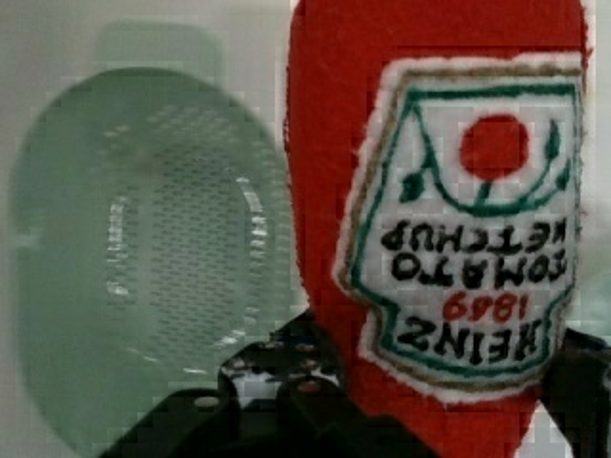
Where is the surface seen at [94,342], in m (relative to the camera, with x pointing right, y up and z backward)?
(-0.126, -0.068, -0.354)

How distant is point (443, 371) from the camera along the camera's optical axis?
14.0cm

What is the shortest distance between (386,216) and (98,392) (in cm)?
28.3

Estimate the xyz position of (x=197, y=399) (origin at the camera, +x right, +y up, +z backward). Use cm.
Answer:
(-1.9, -3.0, -10.4)

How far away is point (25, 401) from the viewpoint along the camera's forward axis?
0.367 meters

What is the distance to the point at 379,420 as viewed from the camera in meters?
0.090

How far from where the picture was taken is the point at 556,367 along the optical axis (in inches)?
5.62

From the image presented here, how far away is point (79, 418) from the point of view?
0.354m

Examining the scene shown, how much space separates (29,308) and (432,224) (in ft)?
1.004

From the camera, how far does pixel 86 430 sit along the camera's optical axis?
35.3 cm

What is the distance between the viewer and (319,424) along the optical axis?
0.095 metres

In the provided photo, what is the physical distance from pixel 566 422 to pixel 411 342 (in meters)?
0.040

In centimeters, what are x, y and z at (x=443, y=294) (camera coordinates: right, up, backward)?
(3.1, -1.5, -13.3)

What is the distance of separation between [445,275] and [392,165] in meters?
0.028

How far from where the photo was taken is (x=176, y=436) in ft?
0.309

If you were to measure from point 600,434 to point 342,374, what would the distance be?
0.178 ft

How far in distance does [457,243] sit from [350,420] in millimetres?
53

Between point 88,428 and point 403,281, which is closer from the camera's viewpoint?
point 403,281

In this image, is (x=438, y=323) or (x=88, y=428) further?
(x=88, y=428)

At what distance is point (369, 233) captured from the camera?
131mm
